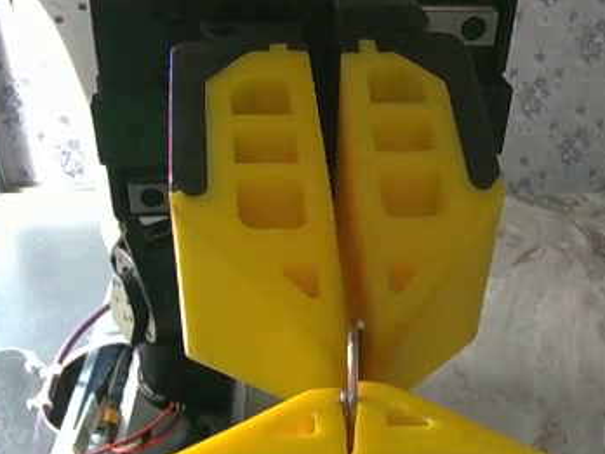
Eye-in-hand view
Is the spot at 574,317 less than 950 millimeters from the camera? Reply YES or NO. YES.
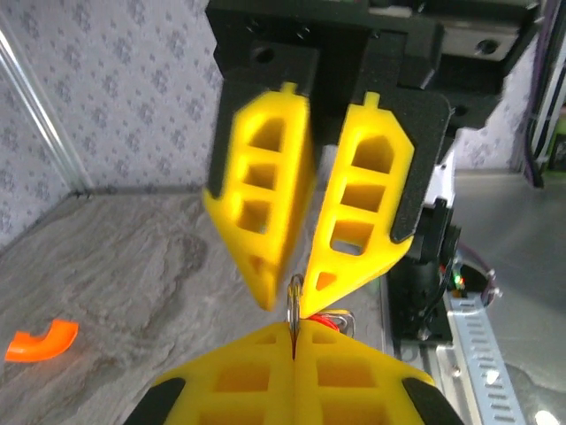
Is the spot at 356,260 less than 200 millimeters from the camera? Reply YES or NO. YES.
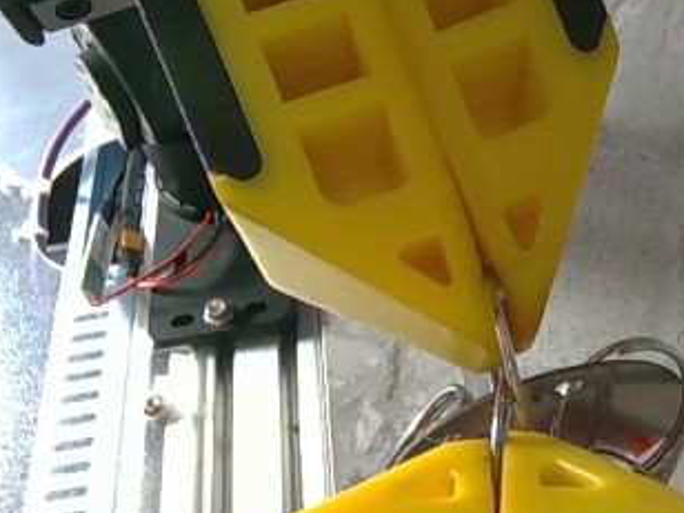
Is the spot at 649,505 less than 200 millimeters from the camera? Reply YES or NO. YES.
